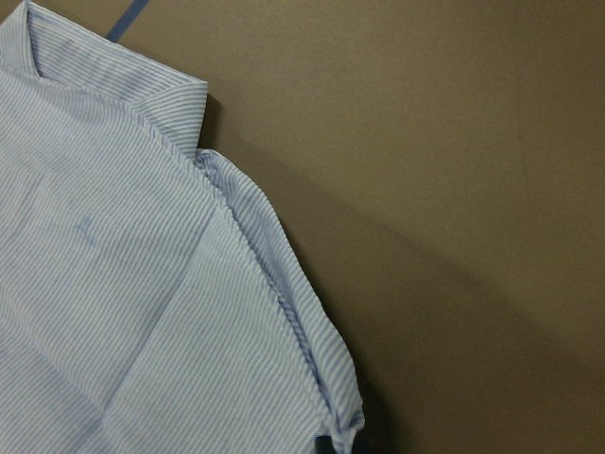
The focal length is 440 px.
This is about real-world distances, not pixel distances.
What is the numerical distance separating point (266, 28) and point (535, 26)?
13.2 centimetres

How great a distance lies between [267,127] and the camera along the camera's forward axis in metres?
0.227

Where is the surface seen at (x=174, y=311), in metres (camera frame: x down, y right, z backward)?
(0.041, -0.061, -0.207)

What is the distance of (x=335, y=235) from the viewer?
20.8 centimetres

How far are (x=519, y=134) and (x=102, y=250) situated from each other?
0.205 meters

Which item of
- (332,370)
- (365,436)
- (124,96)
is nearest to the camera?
(332,370)

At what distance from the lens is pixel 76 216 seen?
232 mm

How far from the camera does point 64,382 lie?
220 millimetres

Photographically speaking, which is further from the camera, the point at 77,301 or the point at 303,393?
the point at 77,301

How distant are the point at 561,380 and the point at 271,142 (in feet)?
0.545

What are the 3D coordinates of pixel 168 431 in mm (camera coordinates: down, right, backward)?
(93, -61, -197)

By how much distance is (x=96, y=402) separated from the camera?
8.30 inches

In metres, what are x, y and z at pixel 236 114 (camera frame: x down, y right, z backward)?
(-0.059, -0.036, -0.233)

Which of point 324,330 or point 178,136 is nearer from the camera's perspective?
point 324,330

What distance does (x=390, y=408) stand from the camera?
0.189 metres

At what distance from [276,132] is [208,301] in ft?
0.298

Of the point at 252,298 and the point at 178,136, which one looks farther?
the point at 178,136

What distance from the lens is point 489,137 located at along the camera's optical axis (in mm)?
195

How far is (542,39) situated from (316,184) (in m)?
0.120

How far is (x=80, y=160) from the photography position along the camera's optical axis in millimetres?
240

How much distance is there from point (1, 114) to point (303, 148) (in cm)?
19.4

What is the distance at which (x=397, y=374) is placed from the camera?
19.0cm

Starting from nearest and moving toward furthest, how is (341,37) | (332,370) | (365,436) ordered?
1. (332,370)
2. (365,436)
3. (341,37)
